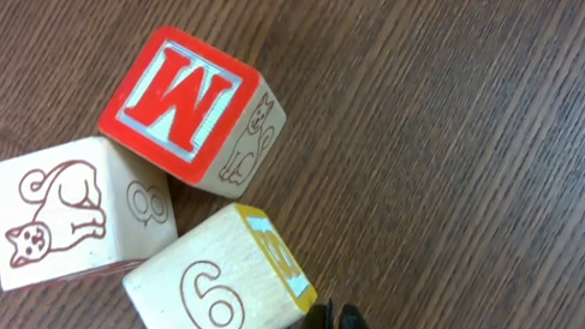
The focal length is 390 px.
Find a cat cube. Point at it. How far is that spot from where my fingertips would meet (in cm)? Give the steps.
Where the fingertips would meet: pixel (334, 323), depth: about 9.5 cm
Cat cube: pixel (69, 210), depth: about 8.8 cm
Ahead = object depth - fingertip depth = 8.8 - 9.5 = -0.7 cm
Right of the fingertips: about -6.1 cm
Down from the fingertips: about -2.8 cm
Distance = sqrt(ahead^2 + right^2 + down^2) = sqrt((-0.7)^2 + (-6.1)^2 + (-2.8)^2) = 6.7 cm
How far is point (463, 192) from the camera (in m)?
0.112
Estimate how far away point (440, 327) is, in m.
0.107
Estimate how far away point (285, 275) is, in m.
0.089
